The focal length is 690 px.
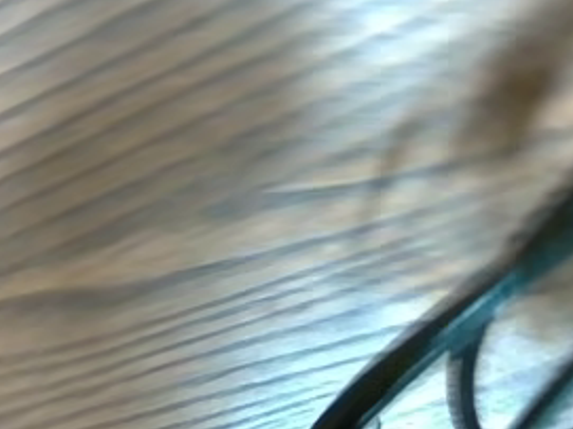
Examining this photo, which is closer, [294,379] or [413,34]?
[413,34]

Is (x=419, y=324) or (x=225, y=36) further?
(x=419, y=324)

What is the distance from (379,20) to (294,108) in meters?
0.03

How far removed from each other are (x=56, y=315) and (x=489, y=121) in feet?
0.39

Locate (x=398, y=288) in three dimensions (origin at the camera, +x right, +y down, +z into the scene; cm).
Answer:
(3.0, 2.0, 18.0)

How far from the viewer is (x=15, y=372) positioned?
0.595ft

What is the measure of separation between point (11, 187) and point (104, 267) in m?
0.03

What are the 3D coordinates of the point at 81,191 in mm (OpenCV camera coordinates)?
(-50, -6, 169)

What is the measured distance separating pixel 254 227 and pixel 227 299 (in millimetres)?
21

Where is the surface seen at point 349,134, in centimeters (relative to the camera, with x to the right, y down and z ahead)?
(1.6, -2.0, 16.9)

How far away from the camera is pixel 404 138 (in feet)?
0.56

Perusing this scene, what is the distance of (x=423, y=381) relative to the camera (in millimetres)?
188

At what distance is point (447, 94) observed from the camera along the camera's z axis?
6.58 inches

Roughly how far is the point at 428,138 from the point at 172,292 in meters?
0.08

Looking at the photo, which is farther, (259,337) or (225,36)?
(259,337)

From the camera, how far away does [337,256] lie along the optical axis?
177mm

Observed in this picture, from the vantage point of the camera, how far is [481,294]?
18.2 cm

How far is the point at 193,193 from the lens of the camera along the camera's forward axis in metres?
0.17

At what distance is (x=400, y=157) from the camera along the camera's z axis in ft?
0.56

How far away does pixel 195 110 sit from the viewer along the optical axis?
0.17 metres
